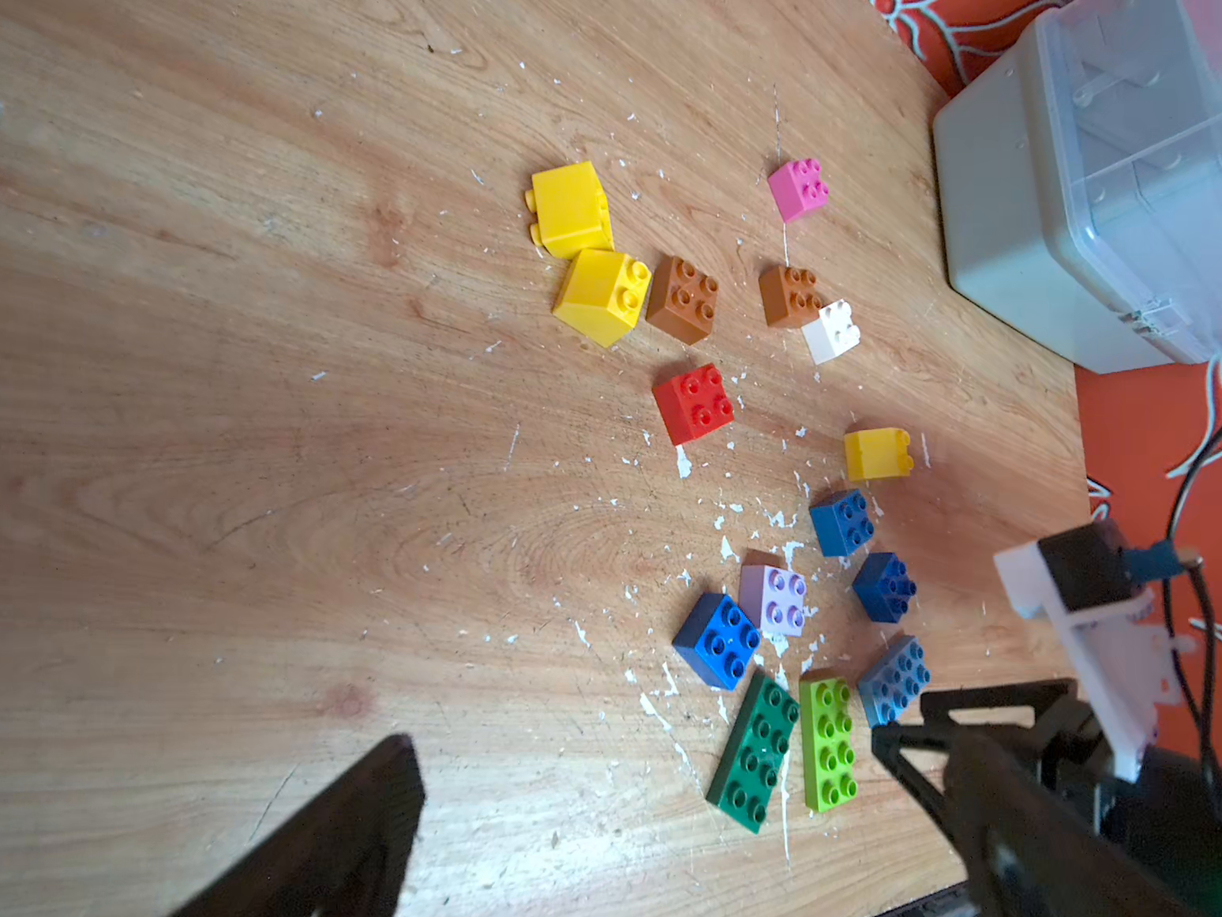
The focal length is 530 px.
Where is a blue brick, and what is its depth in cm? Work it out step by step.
Location: (720, 640)
Edge pixels: (686, 619), (750, 661)
Span in the image = sqrt((750 - 686)^2 + (661 - 619)^2) = 77 px
Real span: about 3.9 cm
Distance from the camera = focal length * real span / span in the image = 530 * 3.9 / 77 = 26.8 cm
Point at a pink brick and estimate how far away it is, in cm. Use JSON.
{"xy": [799, 189], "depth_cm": 36.2}
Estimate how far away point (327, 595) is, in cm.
18.7
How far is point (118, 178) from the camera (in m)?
0.171
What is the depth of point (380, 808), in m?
0.087
